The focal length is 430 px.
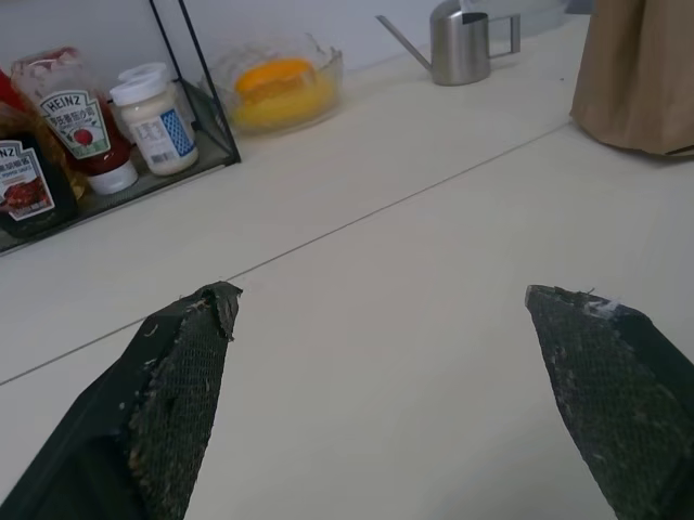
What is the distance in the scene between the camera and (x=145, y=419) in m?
0.060

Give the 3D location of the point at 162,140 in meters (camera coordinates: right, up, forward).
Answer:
(-0.199, 0.134, 0.458)

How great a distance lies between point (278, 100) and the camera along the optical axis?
50.6 centimetres

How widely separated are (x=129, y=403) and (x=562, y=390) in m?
0.080

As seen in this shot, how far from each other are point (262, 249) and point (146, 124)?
233 millimetres

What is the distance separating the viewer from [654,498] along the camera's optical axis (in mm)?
62

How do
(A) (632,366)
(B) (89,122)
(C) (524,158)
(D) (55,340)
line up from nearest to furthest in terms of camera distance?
(A) (632,366)
(D) (55,340)
(C) (524,158)
(B) (89,122)

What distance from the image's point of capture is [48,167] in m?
0.408

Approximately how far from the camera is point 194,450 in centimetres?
7.6

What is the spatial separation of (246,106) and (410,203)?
0.277 m

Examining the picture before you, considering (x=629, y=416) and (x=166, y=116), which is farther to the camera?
(x=166, y=116)

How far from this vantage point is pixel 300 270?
0.297 meters

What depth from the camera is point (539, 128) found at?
0.397 meters

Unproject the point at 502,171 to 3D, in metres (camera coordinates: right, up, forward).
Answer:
(0.128, 0.075, 0.346)

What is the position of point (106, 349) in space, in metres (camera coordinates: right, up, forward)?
(-0.155, -0.056, 0.274)

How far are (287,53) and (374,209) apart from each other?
0.385 metres

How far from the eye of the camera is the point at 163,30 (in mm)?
541

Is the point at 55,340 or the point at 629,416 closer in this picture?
the point at 629,416

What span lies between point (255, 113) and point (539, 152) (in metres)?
0.324

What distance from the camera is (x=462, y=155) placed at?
383mm

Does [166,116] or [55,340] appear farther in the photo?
[166,116]

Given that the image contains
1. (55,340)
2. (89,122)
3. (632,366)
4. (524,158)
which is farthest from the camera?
(89,122)

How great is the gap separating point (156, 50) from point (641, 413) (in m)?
0.641
